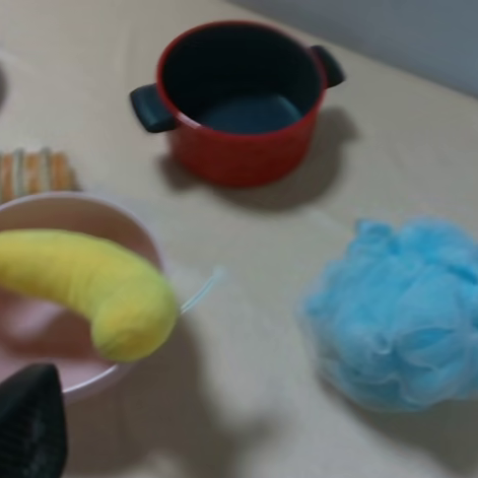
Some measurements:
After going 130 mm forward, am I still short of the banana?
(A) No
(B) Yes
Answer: B
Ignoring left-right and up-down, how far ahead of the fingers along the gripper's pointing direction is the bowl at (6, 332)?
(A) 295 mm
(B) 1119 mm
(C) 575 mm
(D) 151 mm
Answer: A
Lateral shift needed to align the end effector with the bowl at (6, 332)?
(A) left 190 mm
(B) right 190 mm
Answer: A
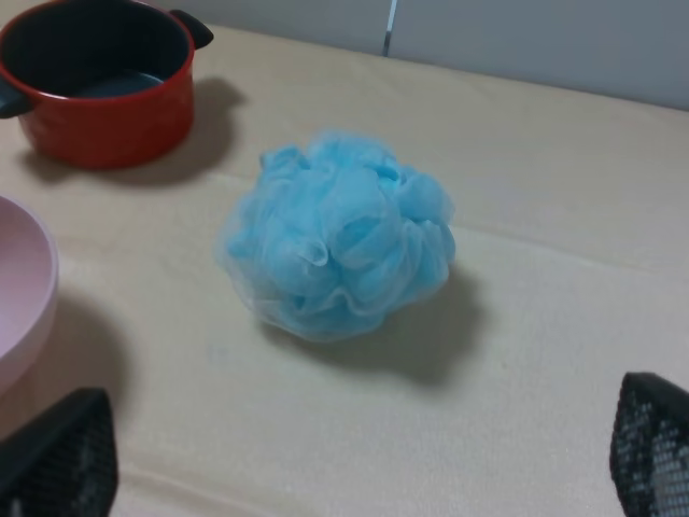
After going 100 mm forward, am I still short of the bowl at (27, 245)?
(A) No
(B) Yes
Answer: B
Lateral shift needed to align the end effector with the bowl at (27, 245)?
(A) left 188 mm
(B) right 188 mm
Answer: A
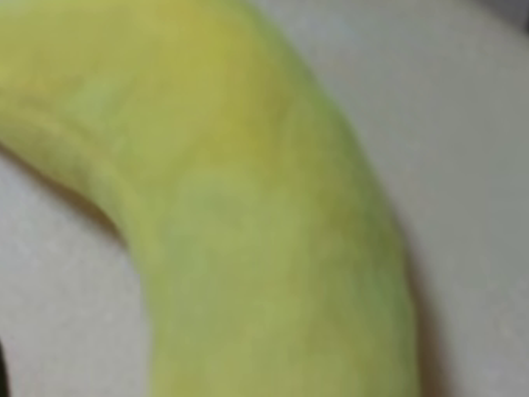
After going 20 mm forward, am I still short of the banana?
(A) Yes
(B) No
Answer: A
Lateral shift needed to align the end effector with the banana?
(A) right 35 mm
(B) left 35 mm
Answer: B
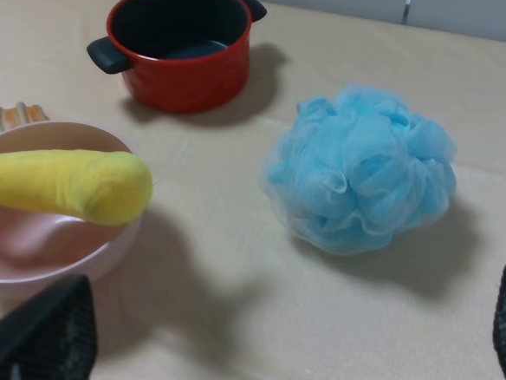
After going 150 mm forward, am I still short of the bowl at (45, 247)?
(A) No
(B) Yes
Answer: B
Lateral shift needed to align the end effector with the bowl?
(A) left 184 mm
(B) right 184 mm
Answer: A
